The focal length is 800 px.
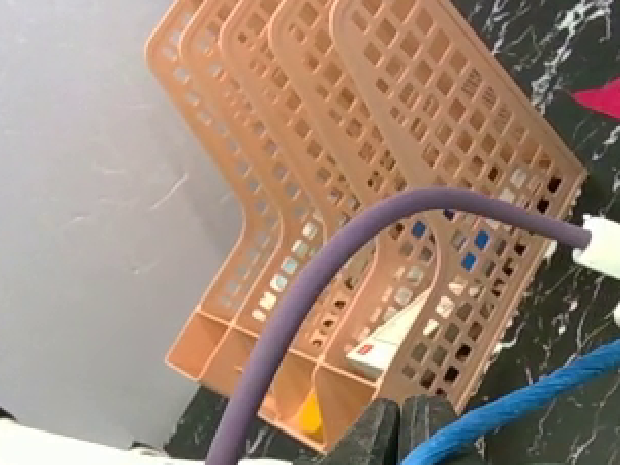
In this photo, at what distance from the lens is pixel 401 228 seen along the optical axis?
0.685 metres

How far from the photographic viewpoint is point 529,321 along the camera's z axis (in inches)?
24.61

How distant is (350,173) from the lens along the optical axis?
637 millimetres

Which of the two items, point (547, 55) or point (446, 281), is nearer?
point (446, 281)

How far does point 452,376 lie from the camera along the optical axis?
2.060 feet

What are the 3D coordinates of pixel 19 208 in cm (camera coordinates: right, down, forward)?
(-28.5, -2.1, 86.0)

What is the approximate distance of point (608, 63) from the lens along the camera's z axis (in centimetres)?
73.8

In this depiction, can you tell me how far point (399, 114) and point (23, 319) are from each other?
0.501 m

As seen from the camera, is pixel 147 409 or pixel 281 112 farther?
pixel 147 409

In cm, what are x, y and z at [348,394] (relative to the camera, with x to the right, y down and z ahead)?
(3.1, 12.9, 63.3)

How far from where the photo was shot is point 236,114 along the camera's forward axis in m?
0.759

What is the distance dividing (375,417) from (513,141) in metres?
0.531

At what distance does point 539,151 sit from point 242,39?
0.836ft

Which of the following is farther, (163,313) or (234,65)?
(163,313)

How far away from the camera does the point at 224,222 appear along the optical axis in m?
0.967

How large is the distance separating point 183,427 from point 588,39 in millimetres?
600

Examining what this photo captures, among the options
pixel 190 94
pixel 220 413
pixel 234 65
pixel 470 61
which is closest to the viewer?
pixel 470 61

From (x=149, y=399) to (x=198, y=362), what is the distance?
0.156m

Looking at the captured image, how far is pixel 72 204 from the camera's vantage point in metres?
0.884

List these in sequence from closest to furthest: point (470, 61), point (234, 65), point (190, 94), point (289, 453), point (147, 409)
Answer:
point (470, 61) → point (234, 65) → point (289, 453) → point (190, 94) → point (147, 409)

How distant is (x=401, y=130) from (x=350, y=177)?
86 millimetres

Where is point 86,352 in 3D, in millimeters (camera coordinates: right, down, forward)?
(-240, 133, 912)

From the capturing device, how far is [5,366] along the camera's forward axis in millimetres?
873
